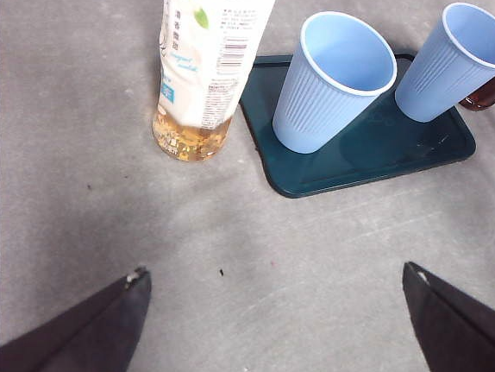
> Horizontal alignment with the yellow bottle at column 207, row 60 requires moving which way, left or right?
left
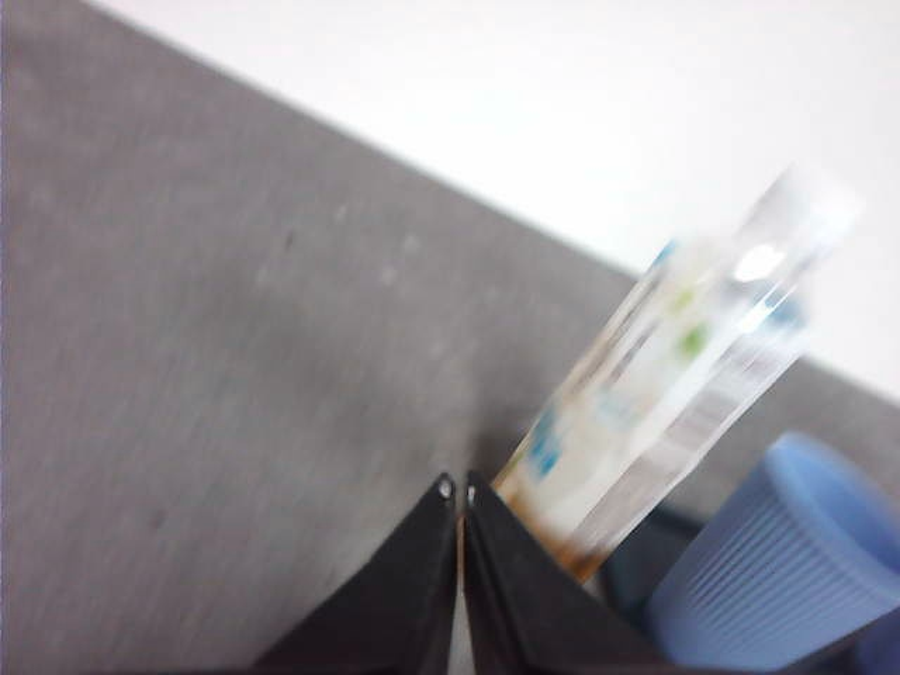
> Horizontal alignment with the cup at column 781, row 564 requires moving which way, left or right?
right
